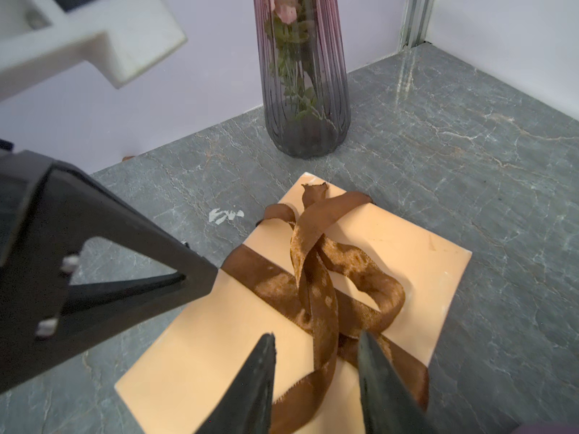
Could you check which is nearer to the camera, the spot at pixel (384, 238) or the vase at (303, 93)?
the spot at pixel (384, 238)
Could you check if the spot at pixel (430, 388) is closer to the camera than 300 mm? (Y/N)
Y
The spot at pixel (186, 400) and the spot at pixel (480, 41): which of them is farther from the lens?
the spot at pixel (480, 41)
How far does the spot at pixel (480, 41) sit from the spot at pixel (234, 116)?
399 mm
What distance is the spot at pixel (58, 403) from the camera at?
202 mm
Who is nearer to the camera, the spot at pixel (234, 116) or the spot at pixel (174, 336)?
the spot at pixel (174, 336)
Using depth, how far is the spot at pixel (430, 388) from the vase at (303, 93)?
245 mm
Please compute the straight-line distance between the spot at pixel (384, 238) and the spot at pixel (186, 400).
134 mm
